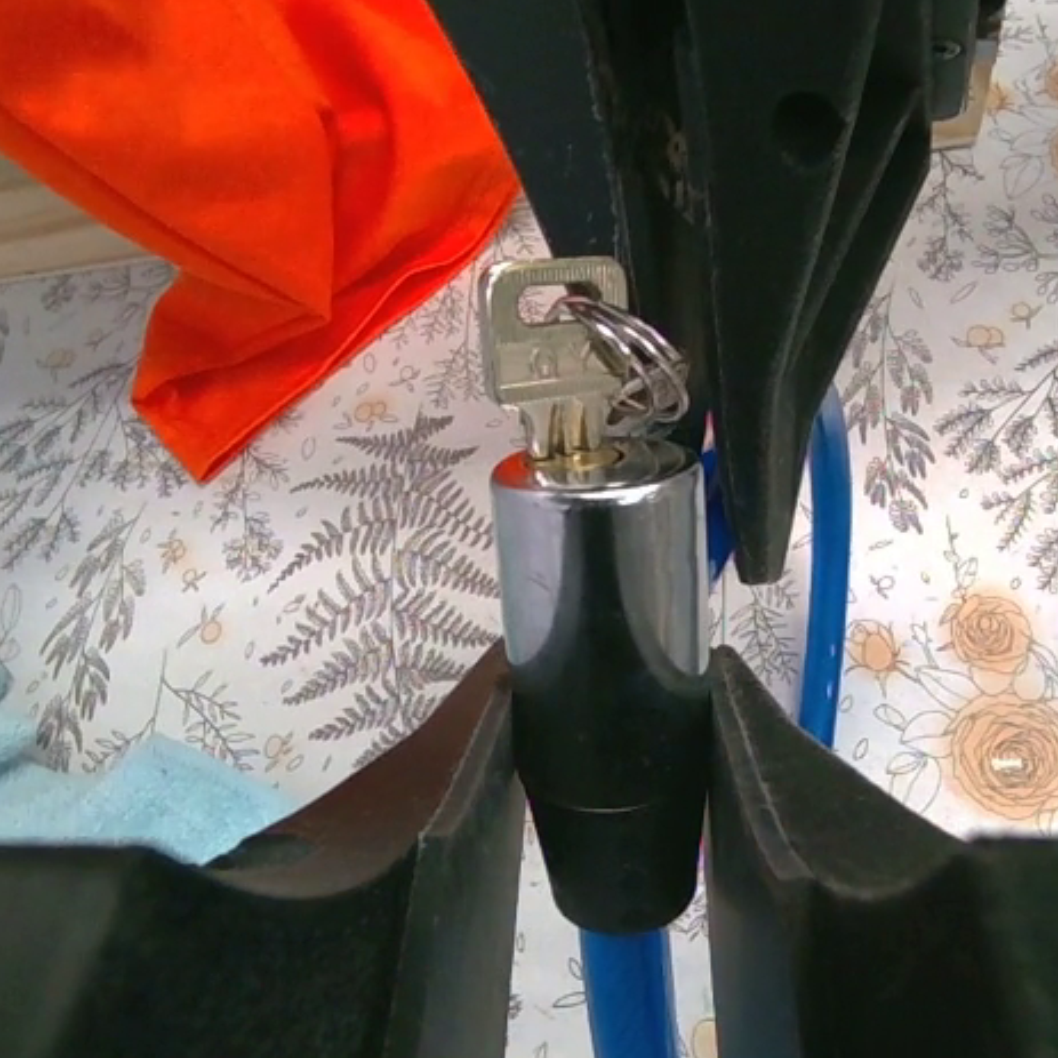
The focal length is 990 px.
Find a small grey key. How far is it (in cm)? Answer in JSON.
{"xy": [554, 378], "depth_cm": 10.8}
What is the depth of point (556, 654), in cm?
11.1
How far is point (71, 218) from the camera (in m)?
0.438
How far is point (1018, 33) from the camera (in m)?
0.443
